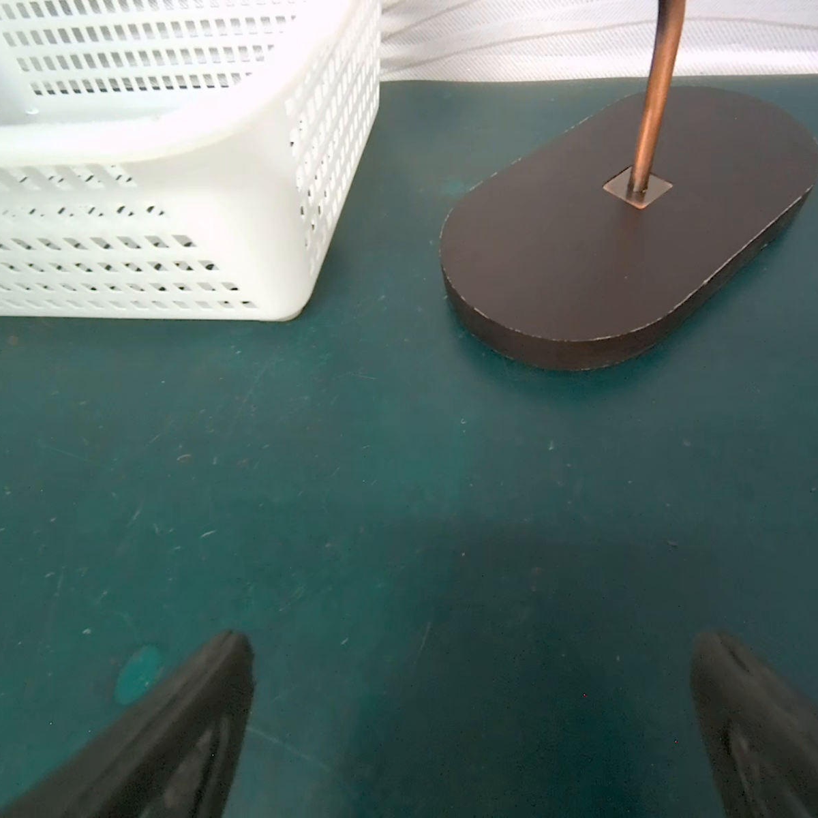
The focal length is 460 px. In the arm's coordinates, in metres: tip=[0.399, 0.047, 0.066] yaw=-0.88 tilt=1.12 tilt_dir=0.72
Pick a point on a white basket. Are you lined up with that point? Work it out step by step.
White basket: at (92, 157)
Where the gripper would land if lowered straight down: (477, 706)
Gap right in the image ≈ -0.124 m
Gap up in the image ≈ 0.135 m
Image right, in the arm's axes = (cos(yaw), sin(yaw)) = (cos(-0.88), sin(-0.88)) = (0.637, -0.771)
Image up, in the arm's axes = (-sin(yaw), cos(yaw)) = (0.771, 0.637)
Move = gap right × image right + gap up × image up = -0.124 × (0.637, -0.771) + 0.135 × (0.771, 0.637) = (0.025, 0.182) m
New position = tip + move = (0.399, 0.047) + (0.025, 0.182) = (0.424, 0.229) m
Distance to move = √(0.025² + 0.182²) = 0.184 m
Lined up (within 0.02 m)? 0.184 ≥ 0.02, so no
